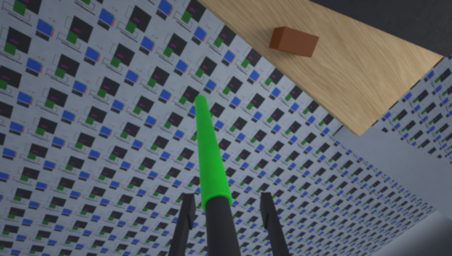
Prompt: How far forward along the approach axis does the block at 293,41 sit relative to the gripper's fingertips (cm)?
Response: approx. 25.4cm

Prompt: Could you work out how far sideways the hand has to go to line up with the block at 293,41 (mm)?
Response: 118mm to the right

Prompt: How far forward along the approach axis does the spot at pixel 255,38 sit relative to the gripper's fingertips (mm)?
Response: approx. 286mm

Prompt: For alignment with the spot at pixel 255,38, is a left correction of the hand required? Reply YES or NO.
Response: NO

